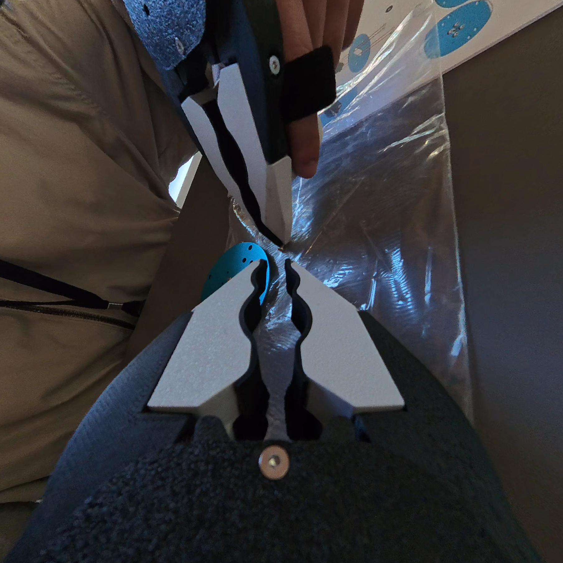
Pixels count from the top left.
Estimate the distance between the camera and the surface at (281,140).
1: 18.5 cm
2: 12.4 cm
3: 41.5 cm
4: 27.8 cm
2

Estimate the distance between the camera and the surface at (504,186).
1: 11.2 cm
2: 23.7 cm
1

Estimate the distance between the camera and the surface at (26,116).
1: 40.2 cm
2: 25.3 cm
2

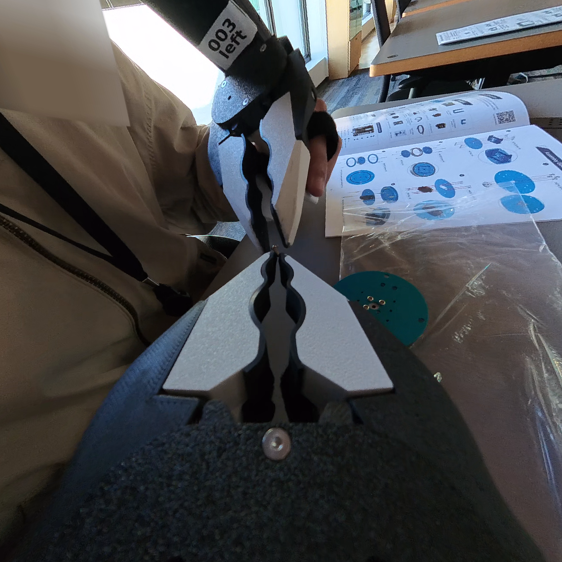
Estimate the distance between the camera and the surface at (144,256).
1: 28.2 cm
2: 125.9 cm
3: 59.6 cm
1

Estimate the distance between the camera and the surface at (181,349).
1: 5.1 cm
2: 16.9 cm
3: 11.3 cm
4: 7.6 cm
4

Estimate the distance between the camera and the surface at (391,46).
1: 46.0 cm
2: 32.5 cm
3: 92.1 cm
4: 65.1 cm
3

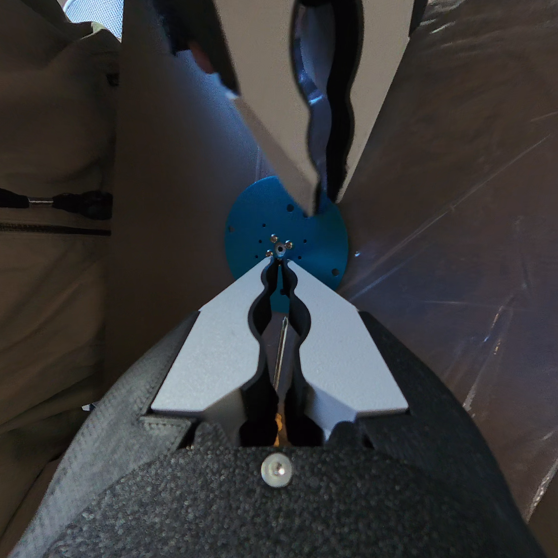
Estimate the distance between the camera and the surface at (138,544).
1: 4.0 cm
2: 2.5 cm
1

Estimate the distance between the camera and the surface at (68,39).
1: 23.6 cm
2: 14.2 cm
1

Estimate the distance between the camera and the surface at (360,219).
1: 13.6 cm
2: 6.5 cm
1

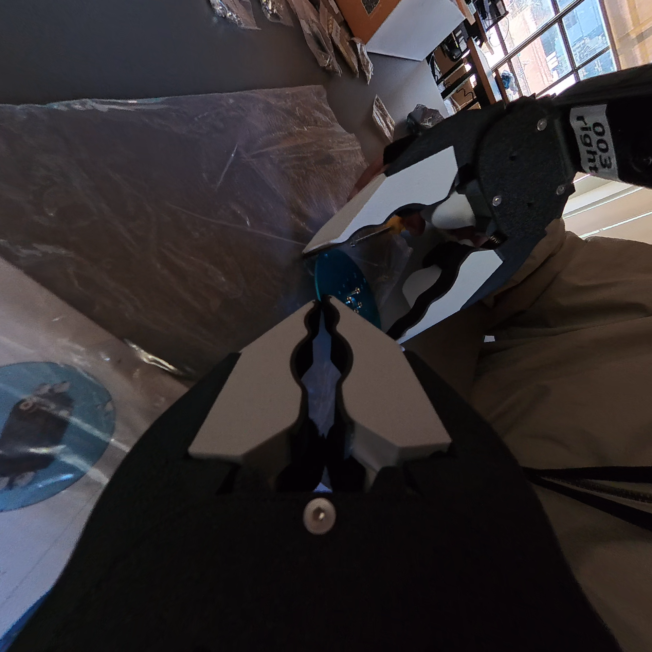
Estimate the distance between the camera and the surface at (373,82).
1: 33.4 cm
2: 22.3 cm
1

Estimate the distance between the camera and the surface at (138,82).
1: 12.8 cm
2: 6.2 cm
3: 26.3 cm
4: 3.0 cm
1

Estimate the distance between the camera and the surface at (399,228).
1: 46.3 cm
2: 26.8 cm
2

